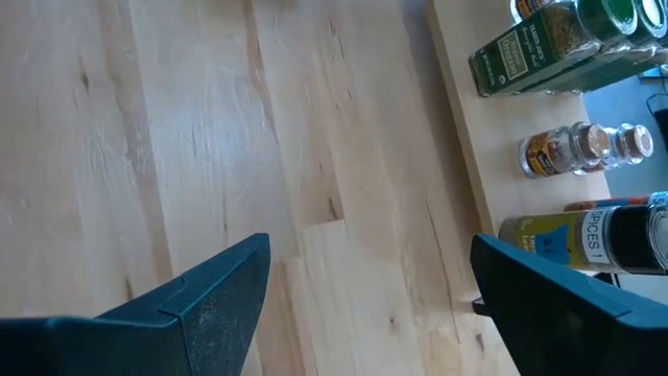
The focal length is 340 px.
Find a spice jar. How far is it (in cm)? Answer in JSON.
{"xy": [567, 149], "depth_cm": 28.3}
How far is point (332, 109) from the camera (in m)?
0.29
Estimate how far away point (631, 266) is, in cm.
20.8
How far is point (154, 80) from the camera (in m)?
0.23
